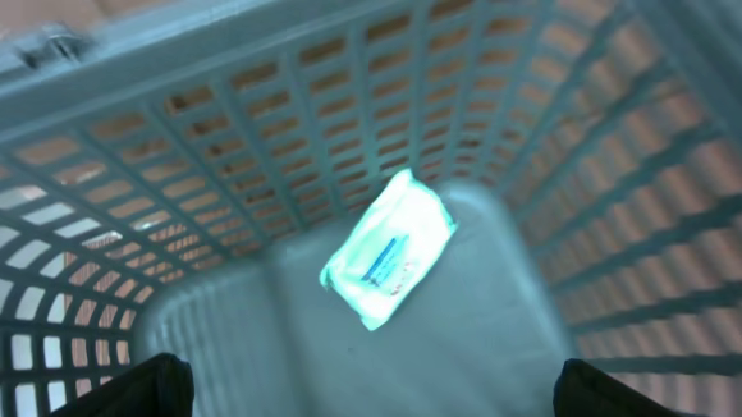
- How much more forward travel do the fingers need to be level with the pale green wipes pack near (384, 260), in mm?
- Close to 231 mm.
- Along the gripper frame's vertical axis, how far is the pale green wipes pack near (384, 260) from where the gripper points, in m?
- It's 0.103 m down.
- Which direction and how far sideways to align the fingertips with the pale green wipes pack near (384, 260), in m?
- Just about 0.012 m right.
